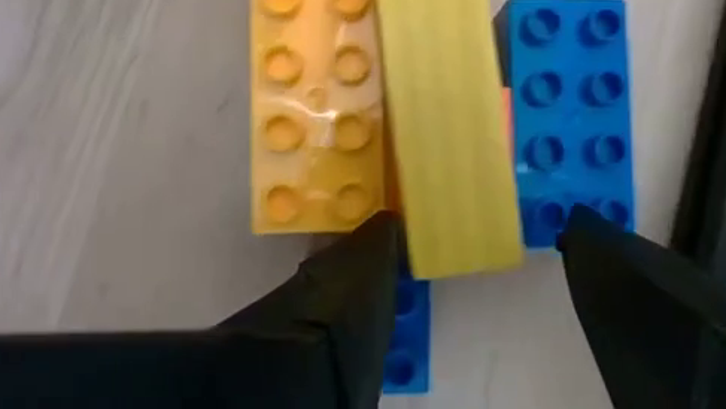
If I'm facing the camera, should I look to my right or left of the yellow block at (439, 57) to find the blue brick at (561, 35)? left
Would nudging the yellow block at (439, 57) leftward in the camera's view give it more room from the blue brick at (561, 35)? yes
